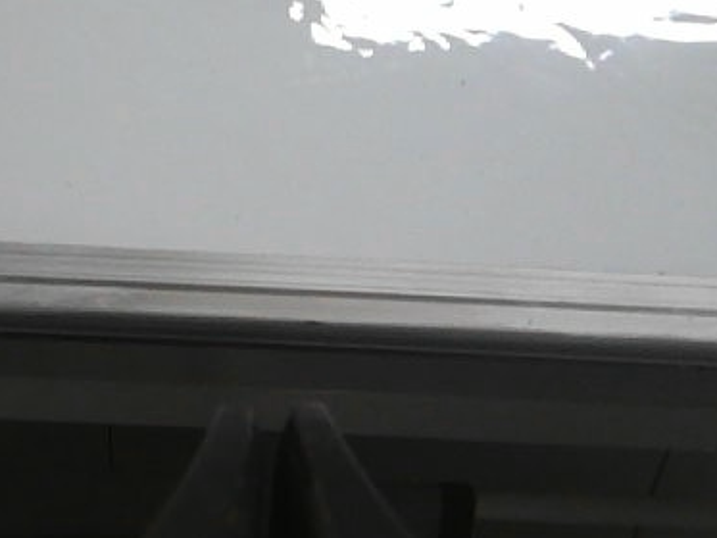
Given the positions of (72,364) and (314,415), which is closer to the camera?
(314,415)

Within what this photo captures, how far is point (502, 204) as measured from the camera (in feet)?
0.843

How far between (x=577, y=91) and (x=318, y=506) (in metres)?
0.198

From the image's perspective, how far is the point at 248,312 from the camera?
0.777 ft

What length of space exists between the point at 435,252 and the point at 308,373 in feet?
0.153

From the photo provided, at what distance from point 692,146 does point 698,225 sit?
2.2 cm

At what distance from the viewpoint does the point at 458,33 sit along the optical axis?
0.863ft

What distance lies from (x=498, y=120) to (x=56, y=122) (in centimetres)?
12.0

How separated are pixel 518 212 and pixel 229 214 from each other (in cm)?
7.7

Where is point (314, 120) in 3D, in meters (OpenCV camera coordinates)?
(-0.012, -0.040, 0.255)

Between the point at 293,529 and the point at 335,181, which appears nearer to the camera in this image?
the point at 293,529

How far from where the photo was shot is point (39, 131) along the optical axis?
0.808 feet

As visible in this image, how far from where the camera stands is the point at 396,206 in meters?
0.254

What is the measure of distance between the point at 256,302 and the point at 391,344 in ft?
0.119

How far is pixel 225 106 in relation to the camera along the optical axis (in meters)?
0.253

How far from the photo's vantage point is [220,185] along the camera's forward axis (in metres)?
0.249

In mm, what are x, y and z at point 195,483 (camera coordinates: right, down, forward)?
(-16, 21, 92)

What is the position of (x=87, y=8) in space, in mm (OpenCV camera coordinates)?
(-75, -72, 252)

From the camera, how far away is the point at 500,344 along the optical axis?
24.8cm

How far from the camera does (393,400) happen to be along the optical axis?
265 millimetres

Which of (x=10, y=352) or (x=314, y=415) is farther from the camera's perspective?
(x=10, y=352)
